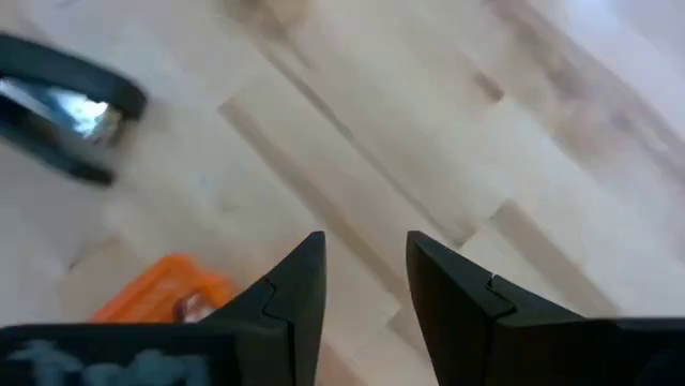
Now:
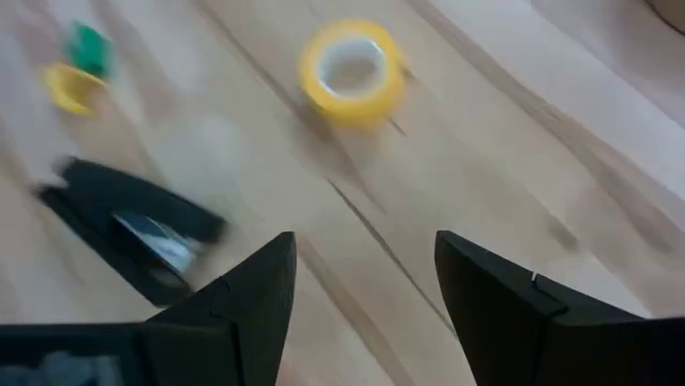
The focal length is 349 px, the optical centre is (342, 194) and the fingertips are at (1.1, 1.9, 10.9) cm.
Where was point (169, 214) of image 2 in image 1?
[72, 77]
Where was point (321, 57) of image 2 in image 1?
out of view
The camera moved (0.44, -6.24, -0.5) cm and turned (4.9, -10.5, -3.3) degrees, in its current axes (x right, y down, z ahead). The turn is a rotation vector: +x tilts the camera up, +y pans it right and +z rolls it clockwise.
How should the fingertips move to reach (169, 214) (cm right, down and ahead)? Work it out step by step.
Match in image 1: (72, 77)
Lens distortion: small
Without the rotation = (72, 77) rotated by (-4.9, 10.5, 3.3) degrees = (172, 108)
Parallax in y = 108 - 214 = -106 px
Pixels from centre = 108 - 194 = -86 px
Depth = (focal length * move down - pixels from centre * move ahead) / parallax = (349 * (-6.24) - (-86) * (-0.5)) / (-106) = (-2177.76 - 43) / (-106) = -2220.76 / (-106) = 21.0 cm
Right of the camera = (x - centre x) * depth / focal length = (169 - 342) * 21.0 / 349 = -10.4 cm
Down from the camera = (y - centre y) * depth / focal length = (214 - 194) * 21.0 / 349 = 1.2 cm
Offset = (right, down, depth) - fingertips = (-10.4, 1.2, 21.0) - (1.1, 1.9, 10.9) = (-11.5, -0.7, 10.1) cm
Would the fingertips close on that exact spot? no
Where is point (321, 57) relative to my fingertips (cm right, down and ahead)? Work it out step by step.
Match in image 1: out of view, so can't triangulate
Depth by eye: about 21.7 cm
Right of the camera = (x - centre x) * depth / focal length = (321 - 342) * 21.7 / 349 = -1.3 cm
Down from the camera = (y - centre y) * depth / focal length = (57 - 194) * 21.7 / 349 = -8.5 cm
Offset = (right, down, depth) - fingertips = (-1.3, -8.5, 21.7) - (1.1, 1.9, 10.9) = (-2.4, -10.4, 10.8) cm
Would the fingertips close on that exact spot? no
